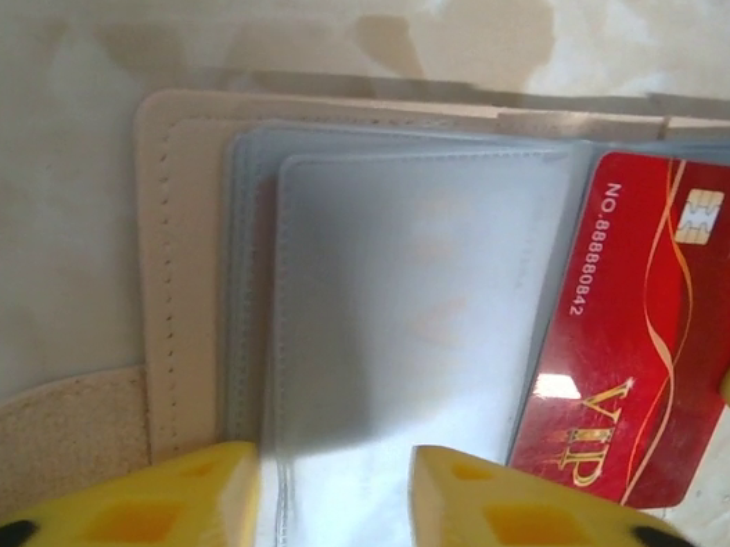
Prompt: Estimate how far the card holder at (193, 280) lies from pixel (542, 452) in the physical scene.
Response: 0.088m.

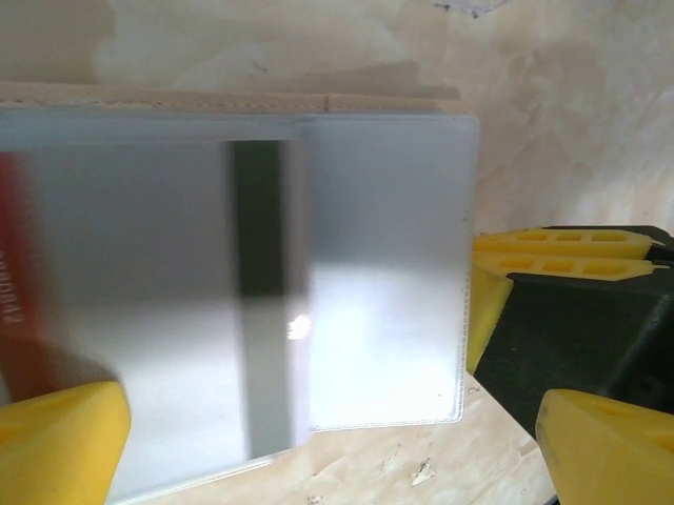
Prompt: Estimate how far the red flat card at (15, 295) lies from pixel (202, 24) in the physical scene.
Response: 0.070m.

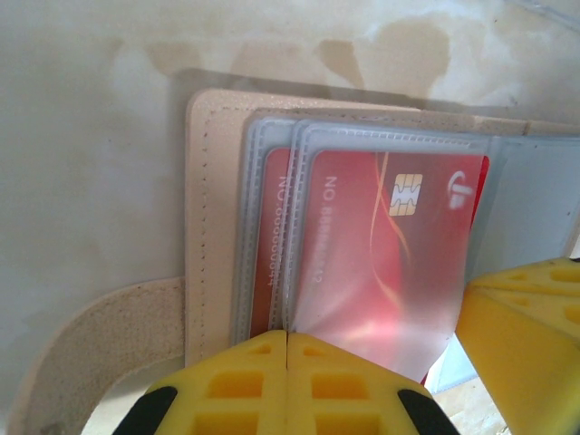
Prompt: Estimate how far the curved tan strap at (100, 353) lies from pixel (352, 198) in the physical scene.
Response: 0.066m.

